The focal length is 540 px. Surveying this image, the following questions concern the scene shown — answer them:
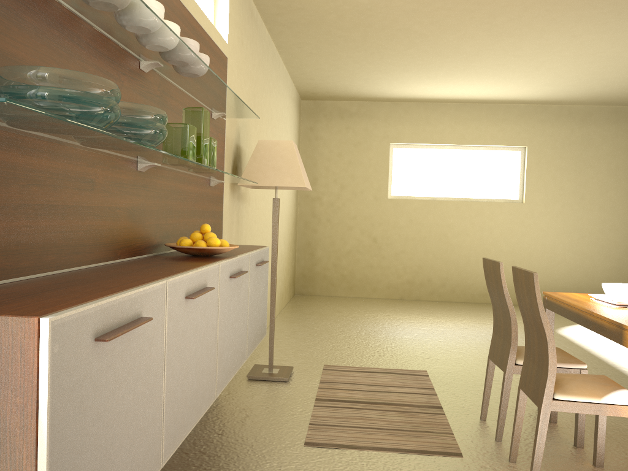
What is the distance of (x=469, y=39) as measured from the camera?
5.27m

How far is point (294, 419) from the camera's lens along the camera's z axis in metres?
3.30

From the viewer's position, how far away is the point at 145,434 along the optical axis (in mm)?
1485

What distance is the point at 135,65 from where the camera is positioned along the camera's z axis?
7.05 ft

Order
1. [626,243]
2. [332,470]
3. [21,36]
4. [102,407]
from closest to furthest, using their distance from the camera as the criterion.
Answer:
[102,407] < [21,36] < [332,470] < [626,243]

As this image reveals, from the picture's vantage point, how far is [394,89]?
7401 mm

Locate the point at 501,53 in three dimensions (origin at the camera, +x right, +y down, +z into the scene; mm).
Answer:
(1953, -1896, 5652)

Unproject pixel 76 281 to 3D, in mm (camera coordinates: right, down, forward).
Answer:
(-652, 125, 1491)

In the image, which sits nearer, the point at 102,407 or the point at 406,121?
the point at 102,407

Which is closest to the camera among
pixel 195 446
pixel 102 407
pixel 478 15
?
pixel 102 407

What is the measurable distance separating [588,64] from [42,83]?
243 inches

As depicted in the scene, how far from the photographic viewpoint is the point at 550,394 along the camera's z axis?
8.10 feet

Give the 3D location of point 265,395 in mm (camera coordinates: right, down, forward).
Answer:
(-329, 1093, 3722)

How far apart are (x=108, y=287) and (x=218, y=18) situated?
2855mm

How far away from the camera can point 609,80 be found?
6577 mm

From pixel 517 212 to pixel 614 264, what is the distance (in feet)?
5.24

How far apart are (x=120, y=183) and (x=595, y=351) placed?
499 centimetres

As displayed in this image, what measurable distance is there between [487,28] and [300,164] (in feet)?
7.69

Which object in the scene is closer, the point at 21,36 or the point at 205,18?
the point at 21,36

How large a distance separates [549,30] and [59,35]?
15.1 feet

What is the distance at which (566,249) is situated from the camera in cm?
807

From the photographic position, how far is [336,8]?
4.60 m

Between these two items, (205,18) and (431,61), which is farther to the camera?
(431,61)
